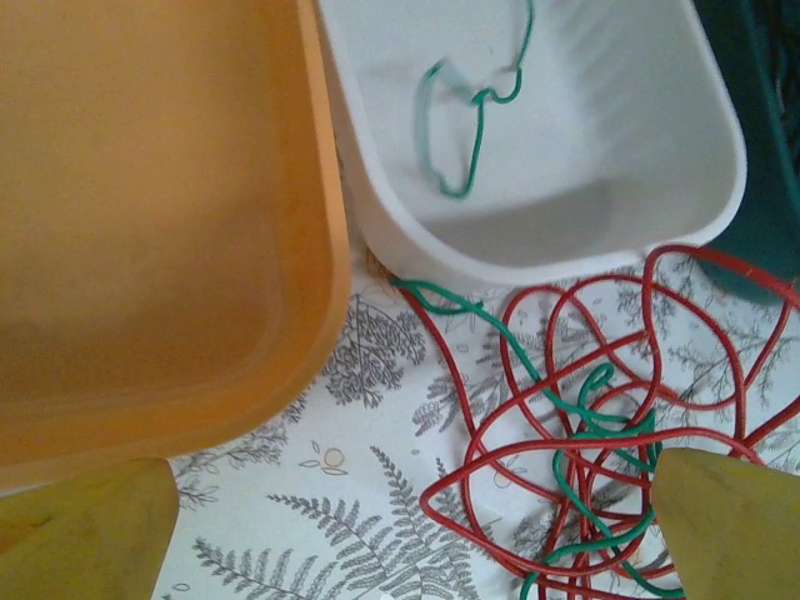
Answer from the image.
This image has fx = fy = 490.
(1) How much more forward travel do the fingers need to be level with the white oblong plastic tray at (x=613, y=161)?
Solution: 18.7 cm
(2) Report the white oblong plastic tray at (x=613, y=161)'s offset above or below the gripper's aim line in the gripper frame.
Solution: up: 2.7 cm
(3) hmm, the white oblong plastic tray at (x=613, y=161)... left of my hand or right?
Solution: right
